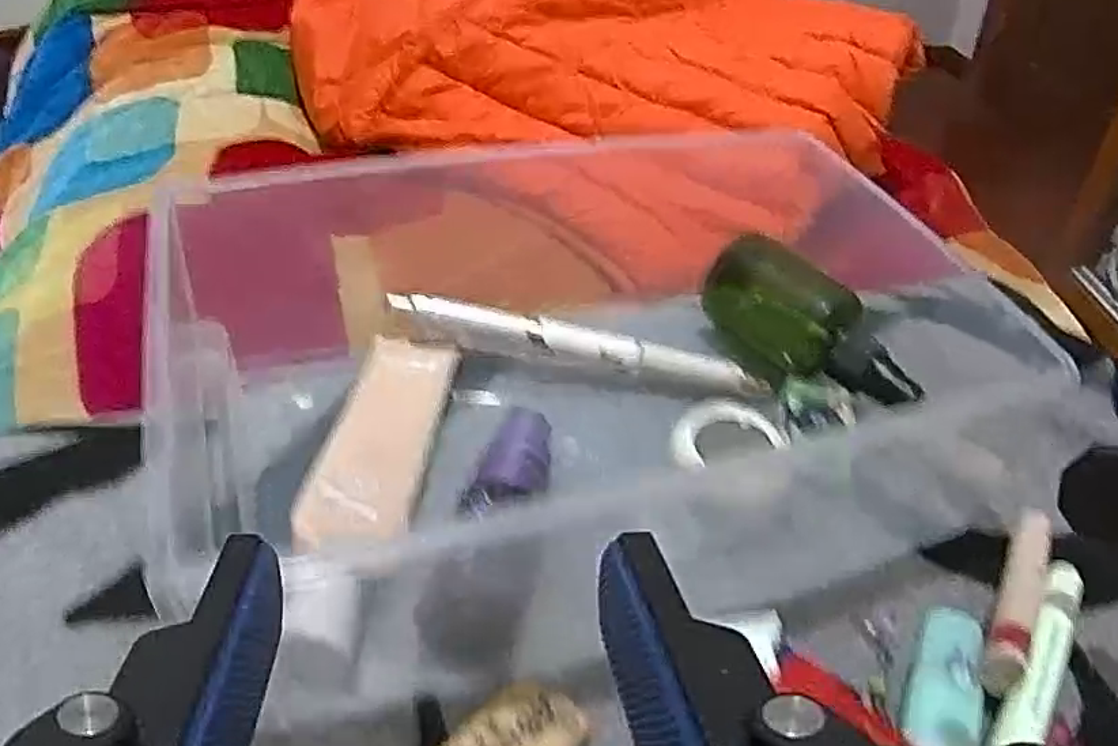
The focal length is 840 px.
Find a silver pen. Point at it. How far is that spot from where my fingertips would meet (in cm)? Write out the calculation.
Where the fingertips would meet: at (441, 562), depth: about 13.1 cm
Silver pen: at (446, 321), depth: about 30.1 cm
Forward = object depth - fingertip depth = 30.1 - 13.1 = 17.0 cm
Right of the fingertips: about 0.1 cm
Down from the fingertips: about -4.3 cm
Straight-line distance = sqrt(forward^2 + right^2 + down^2) = sqrt(17.0^2 + 0.1^2 + (-4.3)^2) = 17.5 cm
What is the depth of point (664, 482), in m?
0.17
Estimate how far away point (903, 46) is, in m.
0.54
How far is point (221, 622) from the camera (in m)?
0.09
